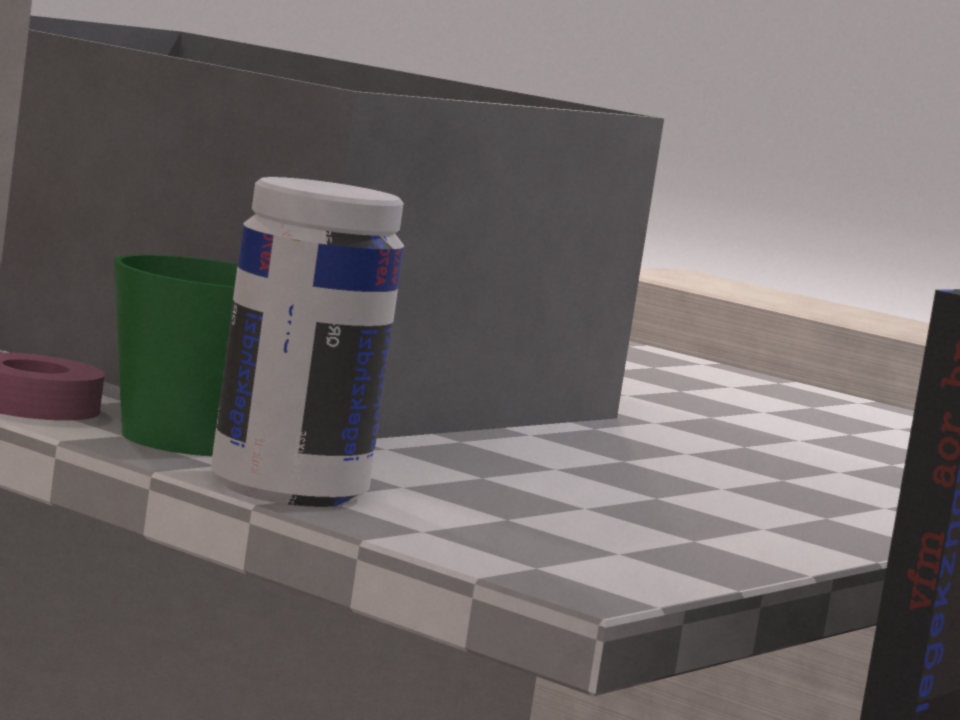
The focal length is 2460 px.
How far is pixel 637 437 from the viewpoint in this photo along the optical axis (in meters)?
1.33

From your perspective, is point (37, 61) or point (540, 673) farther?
point (37, 61)

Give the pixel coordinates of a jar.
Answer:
[308, 342]

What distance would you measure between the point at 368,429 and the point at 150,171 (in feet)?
0.83

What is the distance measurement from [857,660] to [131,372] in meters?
1.72

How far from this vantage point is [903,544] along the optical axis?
0.84 m

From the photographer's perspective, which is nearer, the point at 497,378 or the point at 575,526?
the point at 575,526

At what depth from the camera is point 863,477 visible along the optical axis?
4.310ft

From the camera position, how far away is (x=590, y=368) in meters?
1.35

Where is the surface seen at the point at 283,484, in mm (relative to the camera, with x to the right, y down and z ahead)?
(-83, 52, 1038)

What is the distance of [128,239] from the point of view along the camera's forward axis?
4.105 ft

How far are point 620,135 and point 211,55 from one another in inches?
13.70

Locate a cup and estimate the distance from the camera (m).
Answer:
[172,348], 1.102 m

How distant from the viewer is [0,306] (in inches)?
51.67

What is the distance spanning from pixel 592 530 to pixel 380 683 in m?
2.51

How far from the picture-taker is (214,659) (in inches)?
139.89

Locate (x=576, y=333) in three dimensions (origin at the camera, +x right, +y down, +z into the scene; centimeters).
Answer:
(5.2, -1.4, 133.6)

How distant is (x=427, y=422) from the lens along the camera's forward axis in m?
1.25

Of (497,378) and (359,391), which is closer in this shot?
(359,391)
